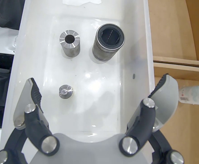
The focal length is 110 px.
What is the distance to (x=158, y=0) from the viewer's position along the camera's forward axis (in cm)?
28.6

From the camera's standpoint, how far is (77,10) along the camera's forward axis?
23.0cm

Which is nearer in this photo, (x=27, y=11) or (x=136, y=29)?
(x=27, y=11)

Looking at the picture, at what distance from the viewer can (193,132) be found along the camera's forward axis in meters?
0.262

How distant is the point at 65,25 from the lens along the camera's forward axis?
0.244 meters

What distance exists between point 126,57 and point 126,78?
1.88 inches

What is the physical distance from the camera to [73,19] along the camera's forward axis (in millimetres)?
247

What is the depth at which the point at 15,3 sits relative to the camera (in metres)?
0.377

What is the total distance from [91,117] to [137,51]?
0.533ft

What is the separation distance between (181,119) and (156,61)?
16.8 cm

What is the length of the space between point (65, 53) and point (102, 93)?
12.0cm

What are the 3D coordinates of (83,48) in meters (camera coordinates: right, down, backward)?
(-0.040, -0.078, -0.245)

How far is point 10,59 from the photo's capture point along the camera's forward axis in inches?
17.92

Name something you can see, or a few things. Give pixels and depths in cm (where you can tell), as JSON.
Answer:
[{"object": "clear plastic bin", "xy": [148, 23]}, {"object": "linear bearing", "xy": [109, 41]}, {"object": "slotted metal sleeve", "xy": [69, 43], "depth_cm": 19.0}]

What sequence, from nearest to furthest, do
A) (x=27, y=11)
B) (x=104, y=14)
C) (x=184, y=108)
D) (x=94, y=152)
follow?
(x=94, y=152) < (x=27, y=11) < (x=104, y=14) < (x=184, y=108)

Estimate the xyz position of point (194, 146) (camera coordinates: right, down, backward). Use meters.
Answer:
(0.227, 0.156, -0.259)

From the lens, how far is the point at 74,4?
0.210 meters
